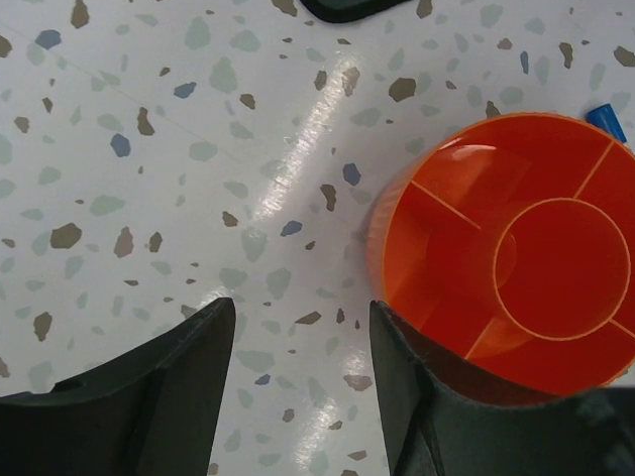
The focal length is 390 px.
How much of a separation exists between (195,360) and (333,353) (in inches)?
7.68

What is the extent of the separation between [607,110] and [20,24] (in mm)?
405

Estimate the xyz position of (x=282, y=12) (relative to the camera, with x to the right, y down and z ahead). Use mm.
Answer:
(-24, -155, 270)

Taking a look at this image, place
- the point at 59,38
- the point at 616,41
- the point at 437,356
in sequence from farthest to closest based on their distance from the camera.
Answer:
the point at 616,41
the point at 59,38
the point at 437,356

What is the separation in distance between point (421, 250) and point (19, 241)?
26.5 cm

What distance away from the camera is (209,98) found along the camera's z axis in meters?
0.268

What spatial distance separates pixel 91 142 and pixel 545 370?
0.314 metres

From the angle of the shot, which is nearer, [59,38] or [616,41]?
[59,38]

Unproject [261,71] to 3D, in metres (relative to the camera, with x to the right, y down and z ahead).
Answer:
(-0.038, -0.115, 0.270)

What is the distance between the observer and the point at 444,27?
280 millimetres

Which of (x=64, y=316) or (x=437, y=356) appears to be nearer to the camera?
(x=437, y=356)

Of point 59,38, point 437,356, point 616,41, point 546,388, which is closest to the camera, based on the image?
point 437,356

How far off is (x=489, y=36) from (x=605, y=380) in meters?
0.237

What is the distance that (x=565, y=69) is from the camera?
0.289 metres

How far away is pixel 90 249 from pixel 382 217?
0.642 feet

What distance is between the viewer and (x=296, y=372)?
0.916 feet

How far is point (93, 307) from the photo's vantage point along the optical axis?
0.872 feet

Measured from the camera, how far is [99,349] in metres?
0.267

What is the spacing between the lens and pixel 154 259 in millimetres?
268

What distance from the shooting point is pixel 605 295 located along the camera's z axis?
0.567ft

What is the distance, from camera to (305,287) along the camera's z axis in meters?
0.278

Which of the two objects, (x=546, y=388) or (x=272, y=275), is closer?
(x=546, y=388)

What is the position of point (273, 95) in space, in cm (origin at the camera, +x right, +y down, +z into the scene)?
(-3.1, -9.8, 27.1)
